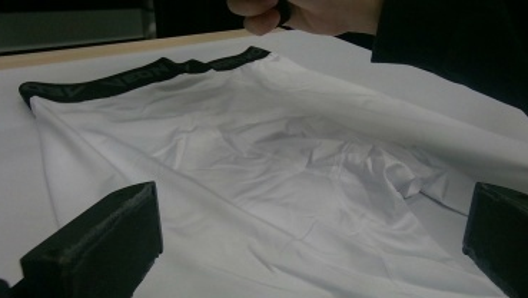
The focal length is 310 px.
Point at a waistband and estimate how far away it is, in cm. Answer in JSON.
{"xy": [146, 70], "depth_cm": 34.5}
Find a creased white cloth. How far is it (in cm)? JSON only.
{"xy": [289, 178], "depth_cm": 25.7}
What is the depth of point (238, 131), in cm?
29.8
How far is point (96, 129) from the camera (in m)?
0.264
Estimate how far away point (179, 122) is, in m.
0.293
